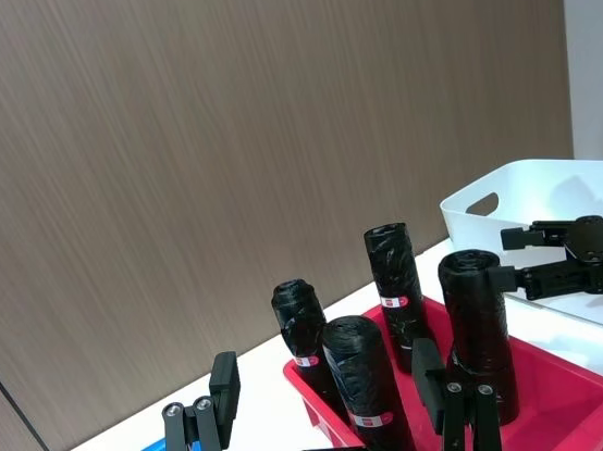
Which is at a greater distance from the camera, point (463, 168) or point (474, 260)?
Point (463, 168).
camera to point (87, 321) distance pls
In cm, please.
About 50.8 centimetres.
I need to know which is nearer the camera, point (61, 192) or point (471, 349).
Point (471, 349).
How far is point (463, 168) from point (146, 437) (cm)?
About 61.5 centimetres.
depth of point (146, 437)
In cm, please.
About 51.1 centimetres.
